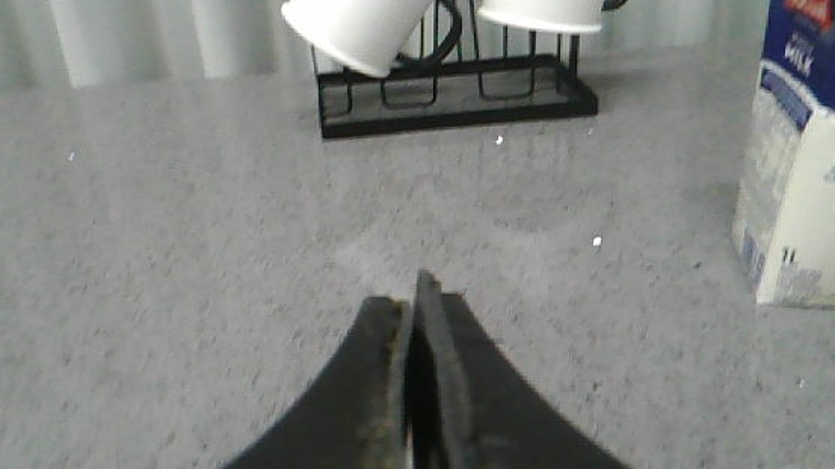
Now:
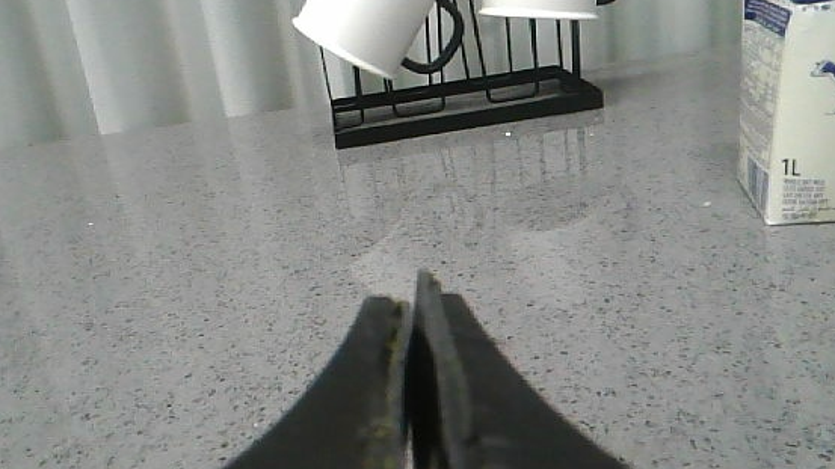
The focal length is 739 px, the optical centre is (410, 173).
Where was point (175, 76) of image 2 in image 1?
[153, 29]
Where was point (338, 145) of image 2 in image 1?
[325, 134]
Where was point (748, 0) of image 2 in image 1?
[766, 71]
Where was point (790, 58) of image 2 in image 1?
[805, 157]
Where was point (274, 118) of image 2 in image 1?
[256, 85]
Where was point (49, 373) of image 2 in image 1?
[24, 431]
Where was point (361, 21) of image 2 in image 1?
[357, 20]
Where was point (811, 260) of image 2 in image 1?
[798, 361]
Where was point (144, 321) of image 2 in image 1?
[122, 369]
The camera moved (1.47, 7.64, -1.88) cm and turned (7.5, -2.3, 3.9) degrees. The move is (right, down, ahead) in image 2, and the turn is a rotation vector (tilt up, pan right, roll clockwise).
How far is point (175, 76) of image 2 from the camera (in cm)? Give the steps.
In image 1: (153, 29)
Lens distortion: small
Corrected for the turn = (153, 29) rotated by (-7.5, 2.3, -3.9) degrees = (184, 145)
Disparity in y = 145 − 76 = 69 px
Pixels from centre = 145 − 173 = -28 px
Depth = (focal length × move down − pixels from centre × move ahead) / disparity = (739 × 7.64 − (-28) × (-1.88)) / 69 = (5645.96 − 52.64) / 69 = 5593.32 / 69 = 81.1 cm
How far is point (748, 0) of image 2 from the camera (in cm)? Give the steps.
In image 1: (766, 71)
Lens distortion: small
Corrected for the turn = (766, 71) rotated by (-7.5, 2.3, -3.9) degrees = (794, 142)
Disparity in y = 142 − 0 = 142 px
Pixels from centre = 142 − 173 = -31 px
Depth = (focal length × move down − pixels from centre × move ahead) / disparity = (739 × 7.64 − (-31) × (-1.88)) / 142 = (5645.96 − 58.28) / 142 = 5587.68 / 142 = 39.3 cm
